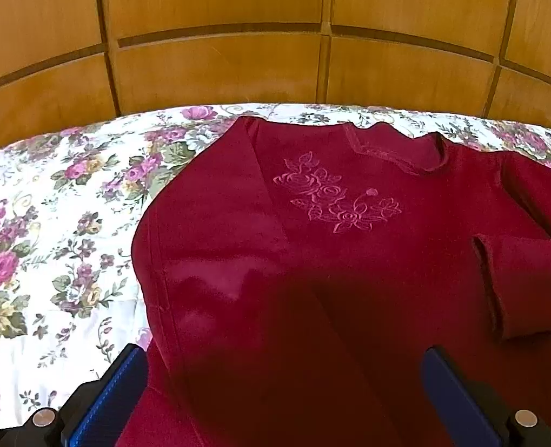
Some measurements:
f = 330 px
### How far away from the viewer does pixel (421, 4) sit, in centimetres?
Approximately 48.7 centimetres.

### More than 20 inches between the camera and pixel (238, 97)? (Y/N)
Y

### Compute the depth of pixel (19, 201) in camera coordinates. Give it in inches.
Estimated at 14.5 inches.

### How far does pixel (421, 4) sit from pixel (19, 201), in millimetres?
They're about 742 millimetres apart.

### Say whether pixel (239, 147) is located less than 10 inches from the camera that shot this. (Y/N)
N

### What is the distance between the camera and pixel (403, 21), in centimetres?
Close to 51.5 centimetres.

